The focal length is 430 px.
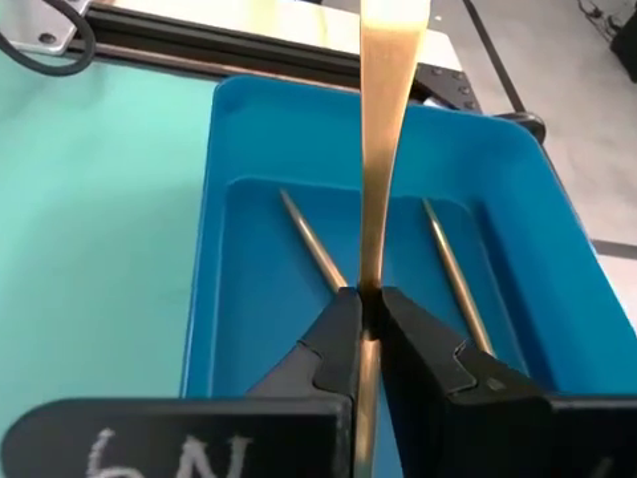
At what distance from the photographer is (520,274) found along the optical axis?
25.1 cm

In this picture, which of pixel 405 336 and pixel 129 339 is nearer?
pixel 405 336

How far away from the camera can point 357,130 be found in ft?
0.811

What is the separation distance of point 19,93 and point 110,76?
2.11 inches

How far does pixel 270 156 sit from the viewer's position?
0.256m

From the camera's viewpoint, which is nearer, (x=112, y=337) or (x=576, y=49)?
(x=112, y=337)

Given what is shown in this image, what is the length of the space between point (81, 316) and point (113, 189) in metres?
0.076

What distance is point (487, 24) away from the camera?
2.579m

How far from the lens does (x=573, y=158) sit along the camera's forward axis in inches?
74.78

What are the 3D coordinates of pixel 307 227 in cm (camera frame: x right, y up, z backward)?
(-0.6, 0.6, -24.7)

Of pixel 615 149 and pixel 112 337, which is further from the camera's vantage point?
pixel 615 149

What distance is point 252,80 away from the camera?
8.61 inches

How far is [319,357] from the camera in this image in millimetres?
69

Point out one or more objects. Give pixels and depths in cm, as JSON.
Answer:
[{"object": "metal utensil", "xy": [381, 133], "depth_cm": 8.7}, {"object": "blue tray", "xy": [551, 227], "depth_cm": 23.4}]

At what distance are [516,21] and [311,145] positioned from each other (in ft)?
10.092

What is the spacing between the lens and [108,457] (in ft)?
0.113

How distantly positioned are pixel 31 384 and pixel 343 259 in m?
0.155

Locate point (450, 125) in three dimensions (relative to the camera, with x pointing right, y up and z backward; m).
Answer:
(0.078, 0.067, -0.251)
